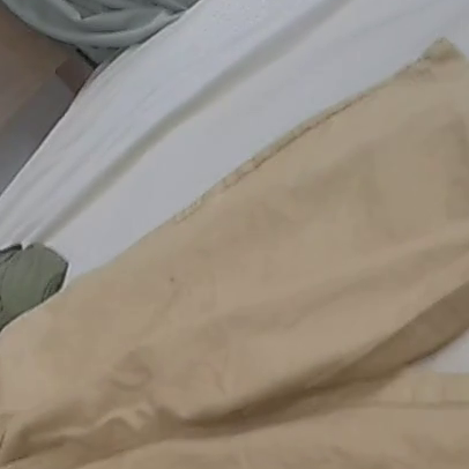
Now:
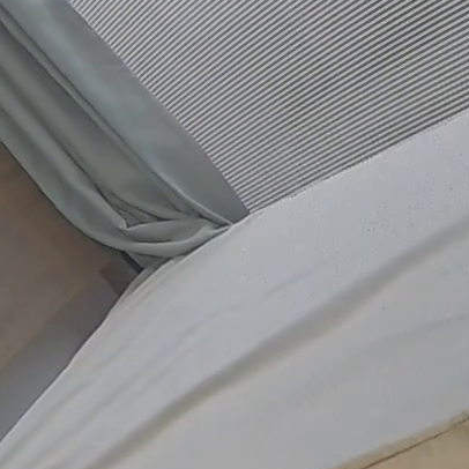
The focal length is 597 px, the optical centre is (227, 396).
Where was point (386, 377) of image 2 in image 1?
[338, 67]
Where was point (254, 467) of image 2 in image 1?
[221, 158]
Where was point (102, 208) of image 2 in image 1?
[54, 2]
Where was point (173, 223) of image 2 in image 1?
[128, 12]
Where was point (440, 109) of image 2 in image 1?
out of view
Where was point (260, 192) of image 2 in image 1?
out of view
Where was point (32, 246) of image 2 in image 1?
out of view
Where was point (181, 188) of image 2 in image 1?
out of view
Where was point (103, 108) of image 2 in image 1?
out of view
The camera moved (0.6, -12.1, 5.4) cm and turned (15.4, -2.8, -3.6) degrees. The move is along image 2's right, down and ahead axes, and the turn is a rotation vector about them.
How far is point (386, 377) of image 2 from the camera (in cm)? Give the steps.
Same point in image 1: (338, 67)
Lens distortion: too large to triangulate
Depth ≈ 44.9 cm
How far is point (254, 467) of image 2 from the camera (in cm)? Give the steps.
Same point in image 1: (221, 158)
Lens distortion: too large to triangulate
Depth ≈ 47.3 cm
